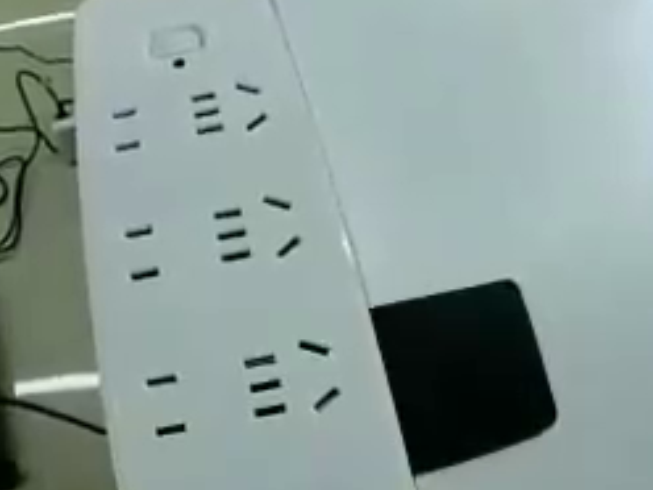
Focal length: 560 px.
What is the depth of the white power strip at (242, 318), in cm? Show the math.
Physical size ≈ 7.2 cm
Endpoints: (97, 352), (362, 292)
Size in the image = √((362 − 97)² + (352 − 292)²) = 272 px
Distance = focal length × physical size / size in the image = 560 × 7.2 / 272 = 14.8 cm
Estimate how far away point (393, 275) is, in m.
0.166
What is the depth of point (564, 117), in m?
0.202
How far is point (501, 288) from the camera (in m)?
0.167
